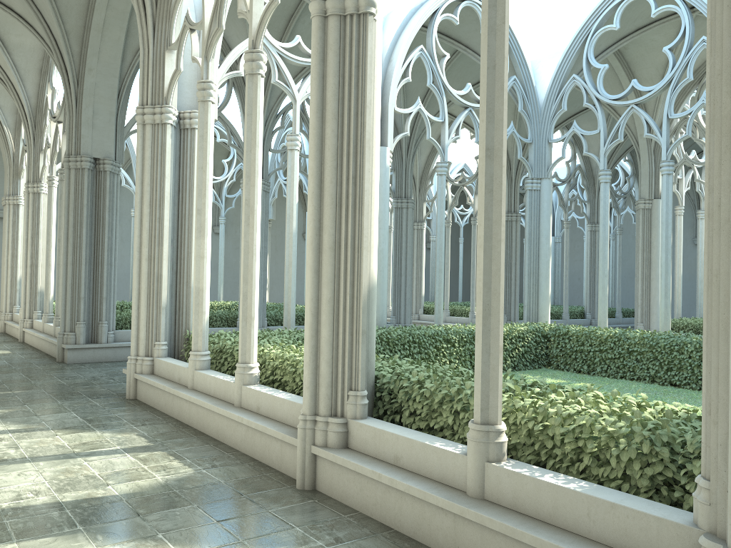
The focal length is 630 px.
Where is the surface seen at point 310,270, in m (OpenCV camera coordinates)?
(-0.45, -0.03, 5.10)

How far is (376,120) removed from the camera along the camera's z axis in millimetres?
5367

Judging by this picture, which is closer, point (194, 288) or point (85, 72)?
point (194, 288)

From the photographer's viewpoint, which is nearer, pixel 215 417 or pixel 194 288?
pixel 215 417

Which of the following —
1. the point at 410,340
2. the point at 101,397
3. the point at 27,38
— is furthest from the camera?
the point at 27,38

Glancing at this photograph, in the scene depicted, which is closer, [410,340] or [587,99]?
[410,340]

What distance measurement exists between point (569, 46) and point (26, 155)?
48.3 ft

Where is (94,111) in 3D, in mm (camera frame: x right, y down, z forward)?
(-5394, -3233, 12604)

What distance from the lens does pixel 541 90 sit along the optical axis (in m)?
14.6

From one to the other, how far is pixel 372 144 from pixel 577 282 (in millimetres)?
30027

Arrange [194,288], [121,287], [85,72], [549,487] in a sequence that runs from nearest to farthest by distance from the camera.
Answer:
[549,487]
[194,288]
[85,72]
[121,287]

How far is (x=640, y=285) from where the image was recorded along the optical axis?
654 inches

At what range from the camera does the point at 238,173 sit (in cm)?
2781

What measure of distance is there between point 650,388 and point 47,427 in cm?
875

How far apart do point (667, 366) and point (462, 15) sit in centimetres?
834

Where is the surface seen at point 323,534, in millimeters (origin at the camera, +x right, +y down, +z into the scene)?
(-274, 1709, 4158)

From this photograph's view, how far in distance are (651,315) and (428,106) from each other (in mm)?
8126

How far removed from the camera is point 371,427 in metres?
4.75

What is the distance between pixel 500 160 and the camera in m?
3.91

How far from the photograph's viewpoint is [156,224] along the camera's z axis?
28.7ft

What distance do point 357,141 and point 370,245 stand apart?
0.84 m

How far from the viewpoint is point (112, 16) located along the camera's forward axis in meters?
12.1

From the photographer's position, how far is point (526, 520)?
351 cm
